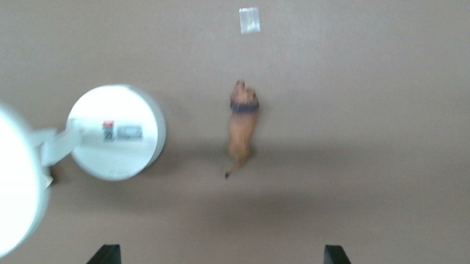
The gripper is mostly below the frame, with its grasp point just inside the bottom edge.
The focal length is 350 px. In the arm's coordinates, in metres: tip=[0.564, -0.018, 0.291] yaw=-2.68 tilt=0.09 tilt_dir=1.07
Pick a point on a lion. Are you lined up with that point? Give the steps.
Lion: at (242, 129)
Spot straight below the gripper: (254, 139)
Error right in the image ≈ -0.011 m
Error up in the image ≈ 0.020 m
Image right, in the arm's axes = (cos(yaw), sin(yaw)) = (cos(-2.68), sin(-2.68)) = (-0.895, -0.445)
Image up, in the arm's axes = (-sin(yaw), cos(yaw)) = (0.445, -0.895)
Move = error right × image right + error up × image up = -0.011 × (-0.895, -0.445) + 0.020 × (0.445, -0.895) = (0.019, -0.013) m
New position = tip + move = (0.564, -0.018) + (0.019, -0.013) = (0.583, -0.031) m
Distance to move = √(0.019² + (-0.013)²) = 0.023 m
Lined up (within 0.02 m)? 0.023 ≥ 0.02, so no
